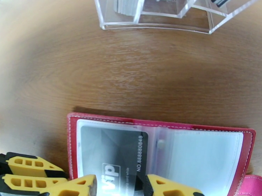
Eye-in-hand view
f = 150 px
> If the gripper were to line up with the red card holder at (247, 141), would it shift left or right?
right
